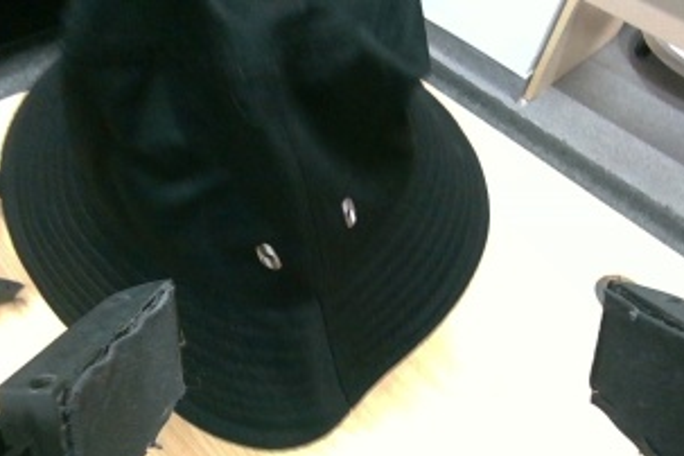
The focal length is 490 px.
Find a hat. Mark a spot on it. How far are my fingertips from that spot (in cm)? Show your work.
Where the fingertips would meet: at (383, 299), depth ~ 11.2 cm
Hat: at (240, 161), depth ~ 16.0 cm
Forward = object depth - fingertip depth = 16.0 - 11.2 = 4.8 cm
Right of the fingertips ~ -4.3 cm
Down from the fingertips ~ -4.2 cm
Total distance = sqrt(forward**2 + right**2 + down**2) = sqrt(4.8**2 + (-4.3)**2 + (-4.2)**2) = 7.7 cm
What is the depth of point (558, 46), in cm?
140.8
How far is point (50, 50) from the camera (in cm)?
149.8
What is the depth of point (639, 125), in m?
1.533
